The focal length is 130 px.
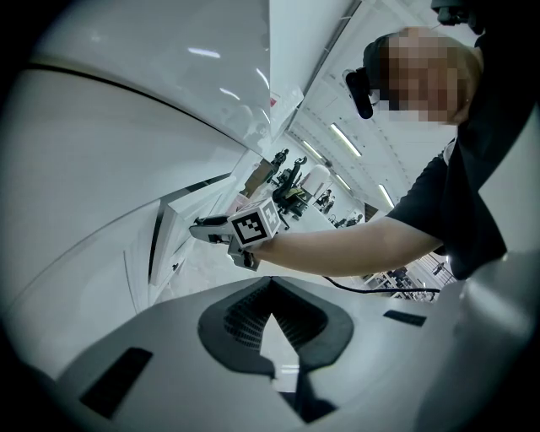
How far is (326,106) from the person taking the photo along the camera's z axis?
2.588 metres

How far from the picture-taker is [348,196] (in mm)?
5792

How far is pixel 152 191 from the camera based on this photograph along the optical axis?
3.91 inches

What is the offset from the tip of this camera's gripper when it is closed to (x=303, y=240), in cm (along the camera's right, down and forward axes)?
(5.7, -0.3, 13.6)

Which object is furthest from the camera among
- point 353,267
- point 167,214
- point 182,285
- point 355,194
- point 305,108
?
point 355,194

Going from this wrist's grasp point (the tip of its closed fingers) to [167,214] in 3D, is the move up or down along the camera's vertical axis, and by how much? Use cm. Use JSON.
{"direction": "up", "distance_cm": 5.4}

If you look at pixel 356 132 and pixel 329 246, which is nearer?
pixel 329 246

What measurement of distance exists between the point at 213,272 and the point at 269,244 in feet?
2.400

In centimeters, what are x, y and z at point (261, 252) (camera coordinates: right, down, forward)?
(-2.0, 8.0, 26.4)

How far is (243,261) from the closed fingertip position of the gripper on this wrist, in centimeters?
19.5

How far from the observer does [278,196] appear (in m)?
2.120

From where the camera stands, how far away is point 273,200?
7.164ft

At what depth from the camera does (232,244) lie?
0.261 m

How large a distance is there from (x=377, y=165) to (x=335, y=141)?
1578mm

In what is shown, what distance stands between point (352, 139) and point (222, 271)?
449.3cm

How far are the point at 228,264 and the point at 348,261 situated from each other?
91.2 cm

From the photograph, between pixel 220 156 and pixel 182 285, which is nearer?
pixel 220 156

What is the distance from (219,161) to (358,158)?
516.5cm

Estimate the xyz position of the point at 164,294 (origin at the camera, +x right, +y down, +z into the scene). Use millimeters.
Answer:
(-532, 398, 473)

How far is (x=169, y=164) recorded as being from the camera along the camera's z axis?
10.2 centimetres

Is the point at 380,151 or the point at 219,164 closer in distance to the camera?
the point at 219,164

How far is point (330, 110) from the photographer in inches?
104.92

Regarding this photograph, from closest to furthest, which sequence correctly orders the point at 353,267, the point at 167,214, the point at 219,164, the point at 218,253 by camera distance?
1. the point at 167,214
2. the point at 353,267
3. the point at 219,164
4. the point at 218,253

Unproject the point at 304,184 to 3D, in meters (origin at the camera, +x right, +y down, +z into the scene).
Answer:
(0.892, -0.823, 3.272)

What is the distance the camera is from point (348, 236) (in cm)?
21.6

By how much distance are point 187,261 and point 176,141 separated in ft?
2.780

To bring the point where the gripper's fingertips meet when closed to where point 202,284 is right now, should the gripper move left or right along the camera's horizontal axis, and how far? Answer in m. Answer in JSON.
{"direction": "left", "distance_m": 0.420}
